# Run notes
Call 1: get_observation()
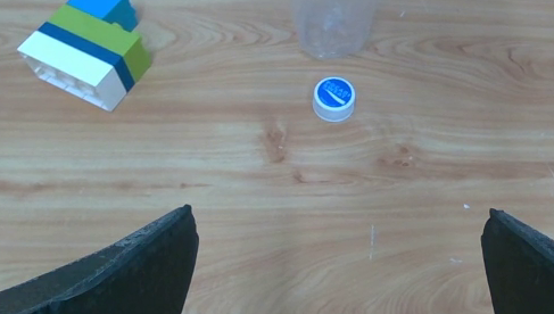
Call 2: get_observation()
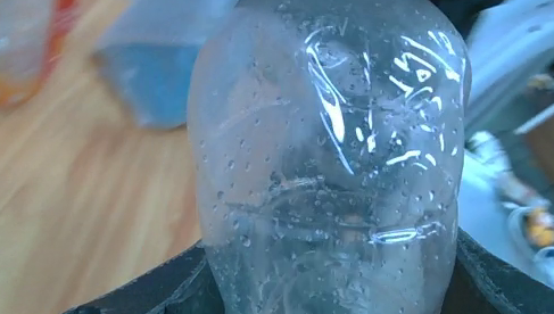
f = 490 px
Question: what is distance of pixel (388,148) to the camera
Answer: 3.3 inches.

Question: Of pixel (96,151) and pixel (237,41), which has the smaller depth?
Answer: Pixel (237,41).

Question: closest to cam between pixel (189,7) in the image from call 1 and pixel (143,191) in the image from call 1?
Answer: Pixel (143,191) in the image from call 1.

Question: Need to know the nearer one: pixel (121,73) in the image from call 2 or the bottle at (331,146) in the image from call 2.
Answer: The bottle at (331,146) in the image from call 2.

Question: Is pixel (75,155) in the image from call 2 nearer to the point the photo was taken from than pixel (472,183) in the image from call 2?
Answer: Yes.

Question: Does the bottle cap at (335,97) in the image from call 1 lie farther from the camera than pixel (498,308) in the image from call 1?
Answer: Yes.

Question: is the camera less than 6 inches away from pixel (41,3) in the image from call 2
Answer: No.

